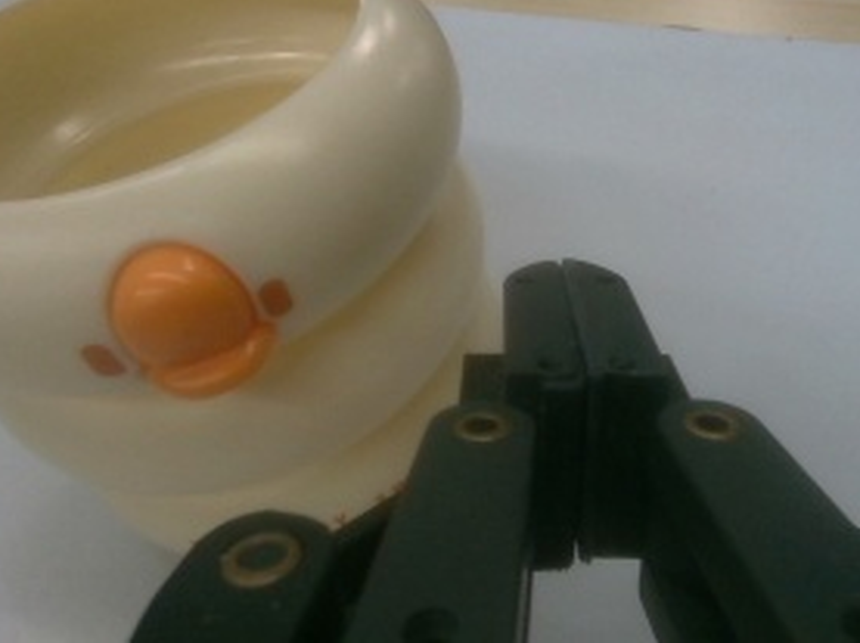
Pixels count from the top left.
1. To pick up the orange beak-like knob @ column 190, row 330, how wide is it across?
(A) 3.7 cm
(B) 7.7 cm
(C) 1.8 cm
(C)
2. Report the depth value at the orange beak-like knob @ column 190, row 330.
(A) 13.0 cm
(B) 7.2 cm
(B)
